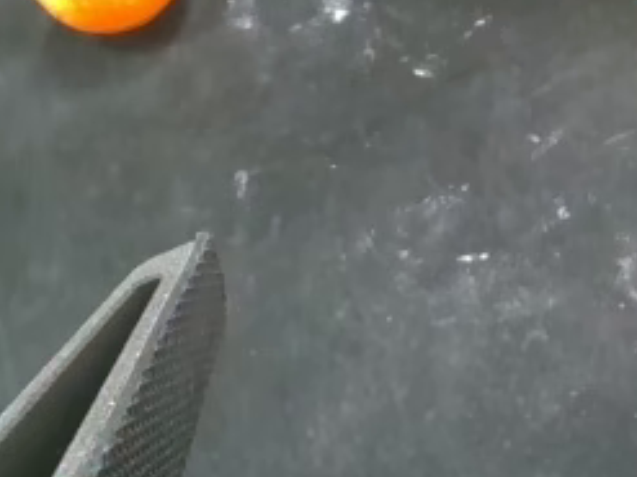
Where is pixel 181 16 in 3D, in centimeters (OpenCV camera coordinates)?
(-6.3, -10.5, 42.9)

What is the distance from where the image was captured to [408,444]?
0.858 ft

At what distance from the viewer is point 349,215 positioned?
1.063 feet

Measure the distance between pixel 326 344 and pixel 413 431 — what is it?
48 mm

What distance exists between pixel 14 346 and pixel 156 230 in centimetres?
6.9

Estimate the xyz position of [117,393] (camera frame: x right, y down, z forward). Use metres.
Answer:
(-0.023, 0.018, 0.102)

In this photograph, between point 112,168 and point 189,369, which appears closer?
point 189,369

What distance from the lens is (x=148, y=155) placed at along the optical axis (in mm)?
379

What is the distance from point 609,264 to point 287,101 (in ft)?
0.53

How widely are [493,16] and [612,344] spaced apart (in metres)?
0.17

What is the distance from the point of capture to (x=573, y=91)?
1.062 feet

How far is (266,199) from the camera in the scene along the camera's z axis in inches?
13.46

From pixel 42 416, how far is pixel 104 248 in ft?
0.85

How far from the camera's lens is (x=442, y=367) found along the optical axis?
273 mm

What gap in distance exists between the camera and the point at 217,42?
40.9 centimetres

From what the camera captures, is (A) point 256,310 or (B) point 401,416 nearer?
(B) point 401,416

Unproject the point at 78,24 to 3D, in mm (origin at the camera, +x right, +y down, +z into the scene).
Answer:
(-107, -97, 417)

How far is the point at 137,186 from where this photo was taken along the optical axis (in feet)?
1.21

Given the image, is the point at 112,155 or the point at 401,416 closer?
the point at 401,416

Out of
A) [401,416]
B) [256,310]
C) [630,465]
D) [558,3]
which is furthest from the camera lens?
[558,3]

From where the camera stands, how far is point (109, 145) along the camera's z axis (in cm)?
39.0

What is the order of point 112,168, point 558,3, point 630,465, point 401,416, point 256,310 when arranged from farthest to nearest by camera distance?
point 112,168
point 558,3
point 256,310
point 401,416
point 630,465

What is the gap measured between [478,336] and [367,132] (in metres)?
0.11
